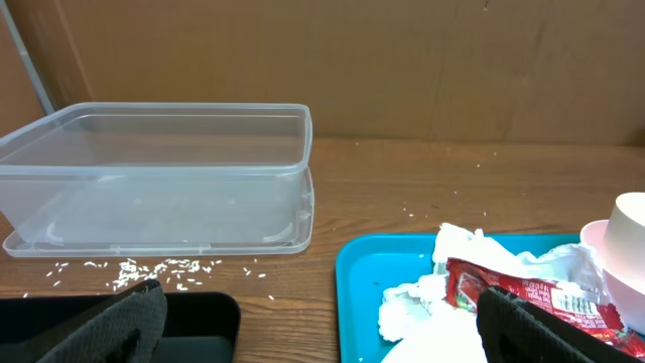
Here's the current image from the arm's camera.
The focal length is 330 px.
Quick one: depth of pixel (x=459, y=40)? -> 0.527 m
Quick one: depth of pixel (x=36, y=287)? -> 0.303 m
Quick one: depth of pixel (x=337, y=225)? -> 0.400 m
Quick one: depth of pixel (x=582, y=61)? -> 0.544 m
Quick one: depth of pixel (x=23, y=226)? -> 0.334 m
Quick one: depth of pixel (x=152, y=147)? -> 0.469 m
